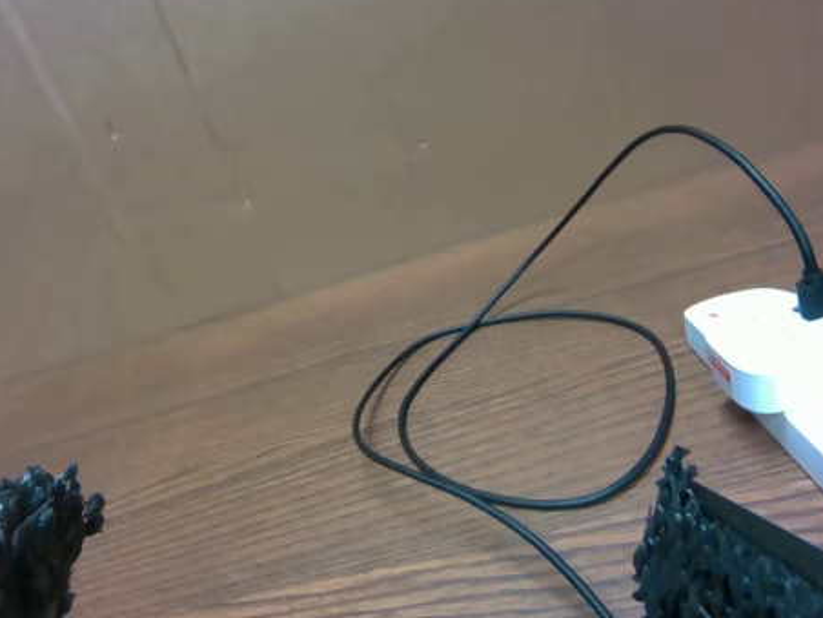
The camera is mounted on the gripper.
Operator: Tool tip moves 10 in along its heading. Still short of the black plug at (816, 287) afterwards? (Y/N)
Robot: N
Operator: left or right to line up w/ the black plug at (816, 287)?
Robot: Pretty sure it's right.
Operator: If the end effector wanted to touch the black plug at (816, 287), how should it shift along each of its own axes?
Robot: Shift 8.0 in to the right, 1.6 in down and 6.8 in forward.
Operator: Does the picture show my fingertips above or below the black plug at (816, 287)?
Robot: In the picture, the fingertips are below the black plug at (816, 287).
